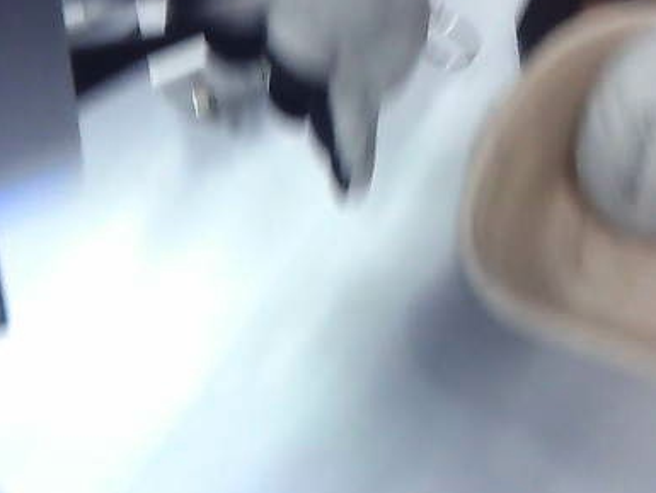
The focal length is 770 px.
more distant of the spot at pixel (496, 222) / the spot at pixel (324, 87)	the spot at pixel (496, 222)
the spot at pixel (653, 52) distance from viewpoint	23.2 centimeters
shallower of the spot at pixel (418, 447) and the spot at pixel (217, 84)	the spot at pixel (418, 447)
